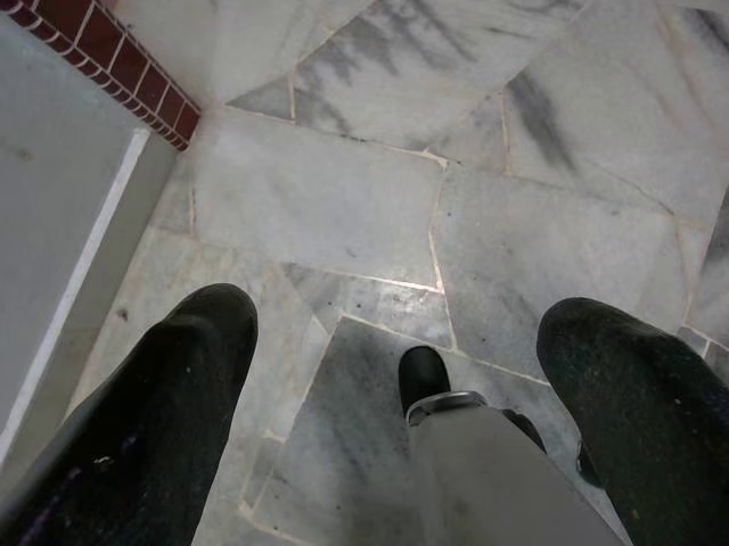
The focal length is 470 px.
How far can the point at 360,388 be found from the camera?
67.0 cm

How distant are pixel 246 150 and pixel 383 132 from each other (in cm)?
21.4

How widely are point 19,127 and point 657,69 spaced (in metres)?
0.838

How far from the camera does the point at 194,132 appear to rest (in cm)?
72.7

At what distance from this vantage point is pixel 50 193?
540 millimetres

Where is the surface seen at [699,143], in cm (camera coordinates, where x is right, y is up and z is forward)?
(48.9, 19.2, 68.2)

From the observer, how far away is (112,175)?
2.045 ft

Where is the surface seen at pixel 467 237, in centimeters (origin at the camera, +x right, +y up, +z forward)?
(14.5, 5.3, 68.4)

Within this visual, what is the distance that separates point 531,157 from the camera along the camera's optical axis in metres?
0.692

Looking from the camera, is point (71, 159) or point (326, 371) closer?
point (71, 159)

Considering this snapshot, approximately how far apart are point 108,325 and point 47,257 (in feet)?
0.545

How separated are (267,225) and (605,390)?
664 millimetres

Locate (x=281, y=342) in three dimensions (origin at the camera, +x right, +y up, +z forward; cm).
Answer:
(-12.8, -10.3, 68.5)

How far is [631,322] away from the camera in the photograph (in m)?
0.080

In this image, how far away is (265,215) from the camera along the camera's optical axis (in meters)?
0.709

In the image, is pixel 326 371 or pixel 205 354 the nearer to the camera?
pixel 205 354

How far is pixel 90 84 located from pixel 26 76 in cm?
8.0

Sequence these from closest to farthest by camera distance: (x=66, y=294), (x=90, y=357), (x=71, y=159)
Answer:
(x=71, y=159), (x=66, y=294), (x=90, y=357)

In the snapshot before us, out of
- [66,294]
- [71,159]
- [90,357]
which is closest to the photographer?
[71,159]

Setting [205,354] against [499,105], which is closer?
[205,354]

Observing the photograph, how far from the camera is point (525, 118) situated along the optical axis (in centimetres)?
69.9

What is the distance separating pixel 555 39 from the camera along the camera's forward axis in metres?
0.708

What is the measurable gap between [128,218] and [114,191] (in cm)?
4.7
